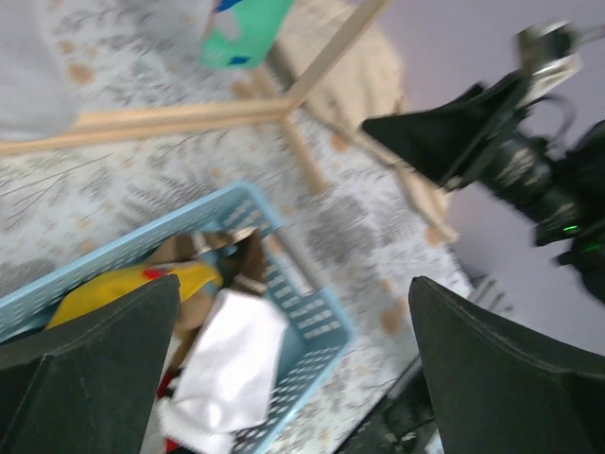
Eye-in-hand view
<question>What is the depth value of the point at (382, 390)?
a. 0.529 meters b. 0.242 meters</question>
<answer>a. 0.529 meters</answer>
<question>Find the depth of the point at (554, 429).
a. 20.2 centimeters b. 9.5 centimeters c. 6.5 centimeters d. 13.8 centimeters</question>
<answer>c. 6.5 centimeters</answer>
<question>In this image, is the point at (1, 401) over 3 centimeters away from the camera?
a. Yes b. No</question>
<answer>a. Yes</answer>
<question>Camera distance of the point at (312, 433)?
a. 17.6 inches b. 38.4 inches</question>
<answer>a. 17.6 inches</answer>
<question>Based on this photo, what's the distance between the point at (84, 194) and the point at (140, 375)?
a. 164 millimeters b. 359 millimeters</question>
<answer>b. 359 millimeters</answer>
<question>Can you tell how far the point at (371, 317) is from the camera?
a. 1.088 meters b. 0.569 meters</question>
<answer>b. 0.569 meters</answer>
